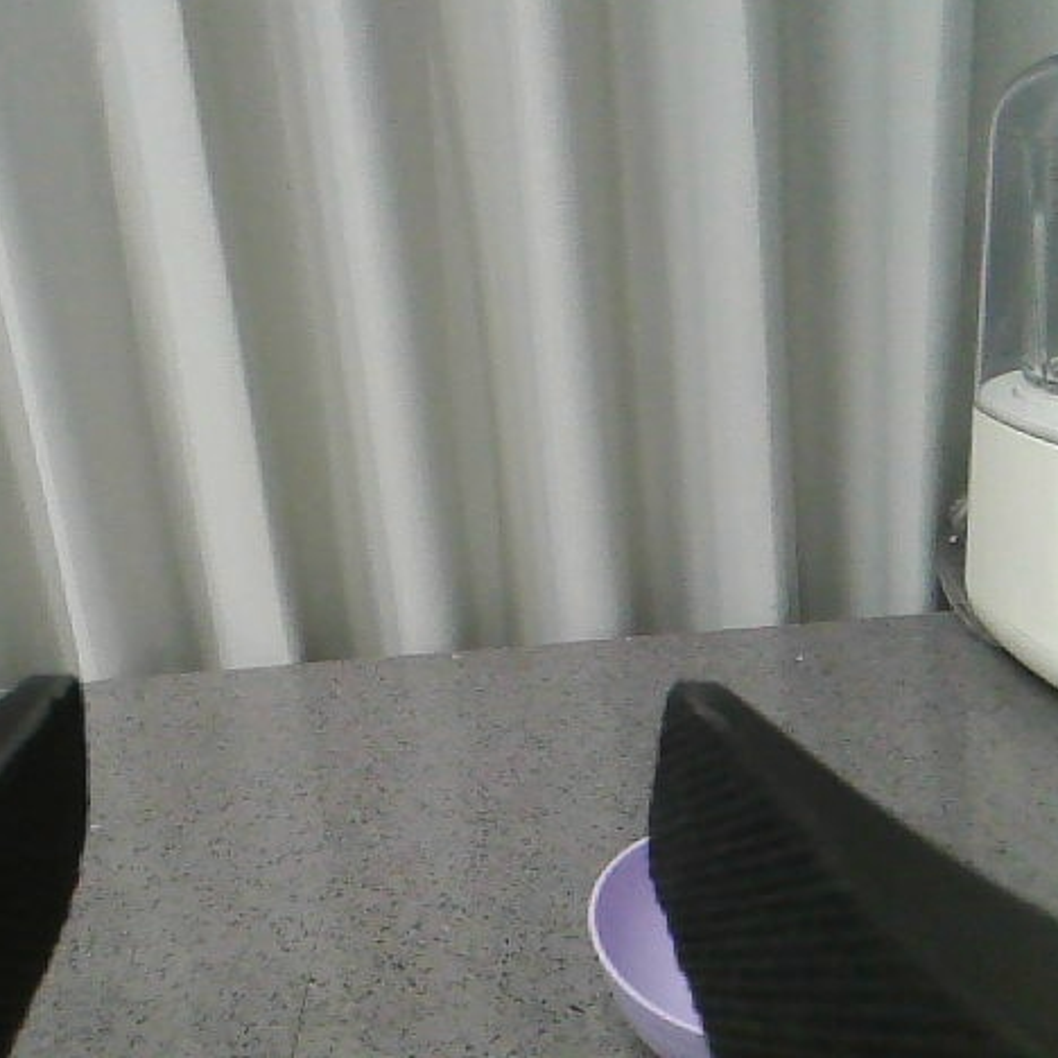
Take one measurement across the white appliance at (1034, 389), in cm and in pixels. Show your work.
Real size ~ 34.8 cm
Endpoints: (1034, 68), (1034, 670)
Size in the image = 670 - 68 = 602 px
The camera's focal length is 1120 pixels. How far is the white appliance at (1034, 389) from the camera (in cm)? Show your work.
Distance = focal length * real size / size in the image = 1120 * 34.8 / 602 = 64.7 cm
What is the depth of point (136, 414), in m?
0.858
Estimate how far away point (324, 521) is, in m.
0.870
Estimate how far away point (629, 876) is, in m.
0.498
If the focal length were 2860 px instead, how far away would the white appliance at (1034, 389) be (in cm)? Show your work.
Distance = focal length * real size / size in the image = 2860 * 34.8 / 602 = 165.3 cm
